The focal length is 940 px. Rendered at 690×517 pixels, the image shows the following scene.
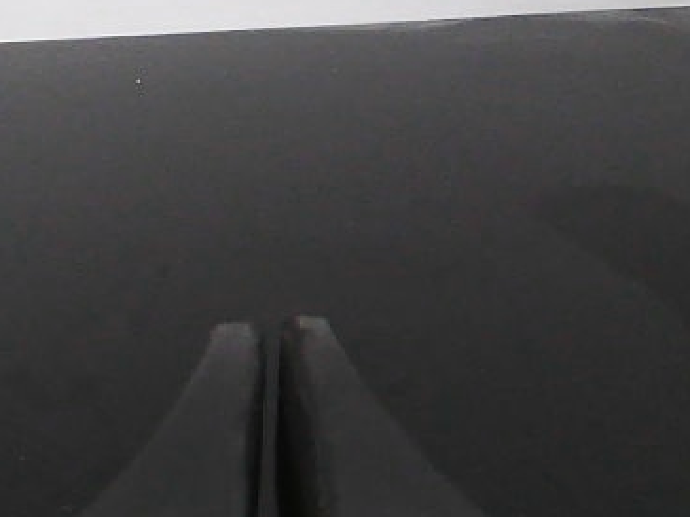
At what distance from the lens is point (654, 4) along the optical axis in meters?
0.891

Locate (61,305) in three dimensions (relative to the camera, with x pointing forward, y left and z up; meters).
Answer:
(0.465, 0.142, -0.024)

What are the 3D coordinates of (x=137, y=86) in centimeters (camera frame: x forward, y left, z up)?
(73.5, 16.7, 13.9)

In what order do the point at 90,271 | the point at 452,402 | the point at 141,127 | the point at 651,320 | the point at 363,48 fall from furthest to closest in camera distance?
1. the point at 363,48
2. the point at 141,127
3. the point at 90,271
4. the point at 651,320
5. the point at 452,402

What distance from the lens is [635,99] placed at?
0.691m

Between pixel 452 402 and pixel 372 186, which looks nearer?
pixel 452 402

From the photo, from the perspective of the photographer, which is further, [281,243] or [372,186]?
[372,186]

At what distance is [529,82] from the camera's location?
2.375 ft

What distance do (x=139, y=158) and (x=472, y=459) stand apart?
34.0 centimetres

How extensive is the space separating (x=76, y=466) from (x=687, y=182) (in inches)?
15.41

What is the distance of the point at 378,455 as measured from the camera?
0.089 metres

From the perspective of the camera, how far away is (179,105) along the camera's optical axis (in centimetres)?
69.7

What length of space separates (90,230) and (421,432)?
9.66 inches

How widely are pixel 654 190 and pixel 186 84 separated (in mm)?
365

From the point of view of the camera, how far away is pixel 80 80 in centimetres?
75.2

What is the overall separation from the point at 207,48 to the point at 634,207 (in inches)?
16.55

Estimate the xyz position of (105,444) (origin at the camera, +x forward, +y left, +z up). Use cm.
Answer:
(38.1, 9.7, -7.5)

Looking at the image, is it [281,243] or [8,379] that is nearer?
[8,379]

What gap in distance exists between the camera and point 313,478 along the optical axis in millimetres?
87

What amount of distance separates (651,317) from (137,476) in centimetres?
40.4

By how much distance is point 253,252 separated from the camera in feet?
1.670

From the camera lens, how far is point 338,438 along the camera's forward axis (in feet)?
0.301

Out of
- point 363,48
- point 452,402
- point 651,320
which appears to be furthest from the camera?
point 363,48
